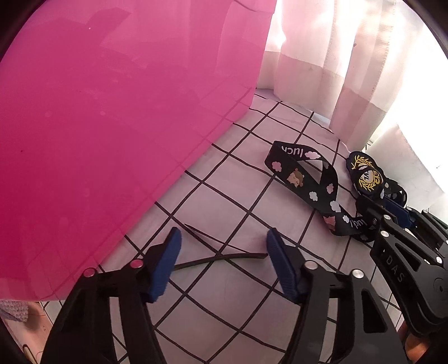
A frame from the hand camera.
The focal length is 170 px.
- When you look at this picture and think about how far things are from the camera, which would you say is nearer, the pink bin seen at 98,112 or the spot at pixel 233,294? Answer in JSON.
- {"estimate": "pink bin seen at 98,112"}
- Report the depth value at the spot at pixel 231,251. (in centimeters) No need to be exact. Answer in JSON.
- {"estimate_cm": 10}
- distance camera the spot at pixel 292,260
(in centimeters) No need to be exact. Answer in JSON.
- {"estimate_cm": 7}
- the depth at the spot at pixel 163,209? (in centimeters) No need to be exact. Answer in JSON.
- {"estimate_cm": 11}
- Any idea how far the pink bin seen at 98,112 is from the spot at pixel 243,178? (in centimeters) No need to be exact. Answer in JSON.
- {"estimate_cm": 10}
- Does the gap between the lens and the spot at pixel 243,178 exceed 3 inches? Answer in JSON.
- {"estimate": true}
